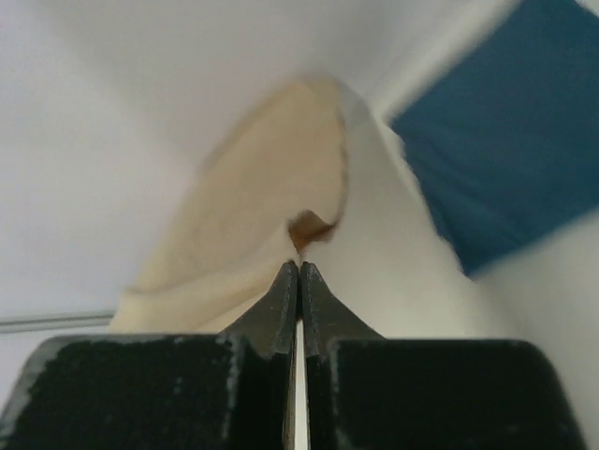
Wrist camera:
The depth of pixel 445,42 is 474 millimetres.
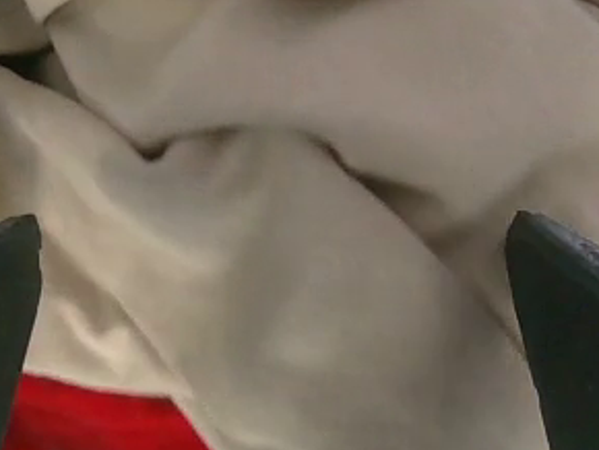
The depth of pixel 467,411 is 143 millimetres.
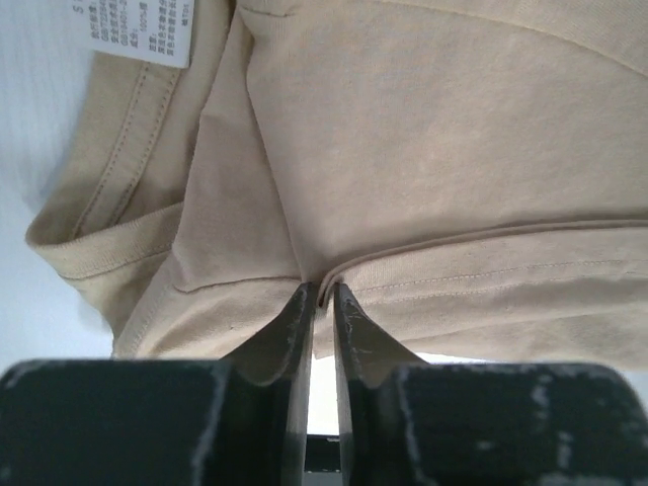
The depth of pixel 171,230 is 142 millimetres.
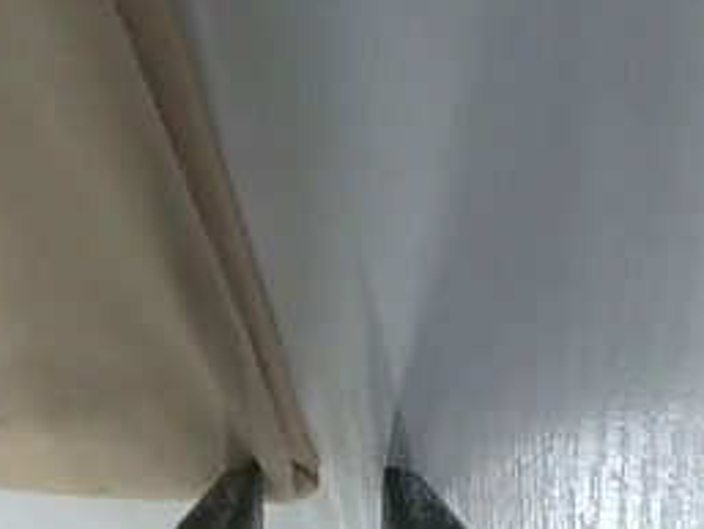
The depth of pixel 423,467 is 147 millimetres.
